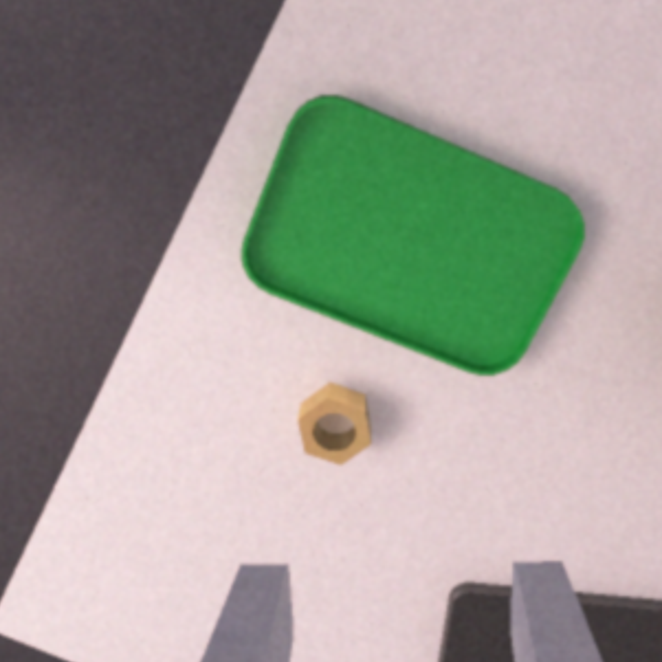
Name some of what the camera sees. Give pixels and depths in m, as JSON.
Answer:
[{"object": "phone", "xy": [630, 634], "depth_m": 0.471}, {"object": "nut", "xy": [328, 440], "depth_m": 0.435}, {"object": "tray", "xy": [410, 236], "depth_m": 0.396}]

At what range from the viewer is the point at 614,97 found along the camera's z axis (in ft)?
1.210

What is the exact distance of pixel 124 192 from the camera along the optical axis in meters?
0.401

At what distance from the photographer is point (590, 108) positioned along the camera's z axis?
1.218 ft

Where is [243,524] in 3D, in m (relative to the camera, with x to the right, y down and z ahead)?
(-0.045, 0.099, 0.467)

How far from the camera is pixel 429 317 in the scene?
0.411 meters

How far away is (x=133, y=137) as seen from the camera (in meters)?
0.390

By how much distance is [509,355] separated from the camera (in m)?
0.416

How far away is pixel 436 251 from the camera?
0.398 m

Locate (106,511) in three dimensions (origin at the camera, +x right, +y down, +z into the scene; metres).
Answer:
(-0.114, 0.092, 0.469)

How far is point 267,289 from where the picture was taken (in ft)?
1.321
